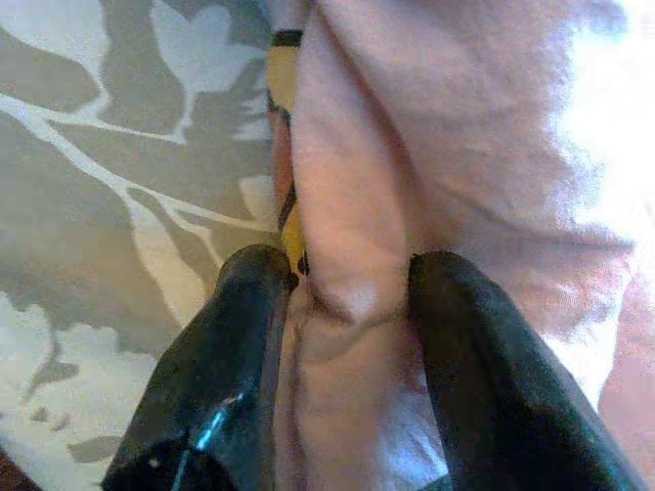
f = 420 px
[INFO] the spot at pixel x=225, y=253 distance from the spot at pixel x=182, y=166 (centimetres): 2.6
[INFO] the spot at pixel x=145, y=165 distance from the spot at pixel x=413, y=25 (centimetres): 7.7
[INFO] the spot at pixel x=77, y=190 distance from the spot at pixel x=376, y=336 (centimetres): 8.8
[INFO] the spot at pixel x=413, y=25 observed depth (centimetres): 6.8
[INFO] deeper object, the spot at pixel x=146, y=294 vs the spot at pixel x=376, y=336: spot at pixel x=146, y=294
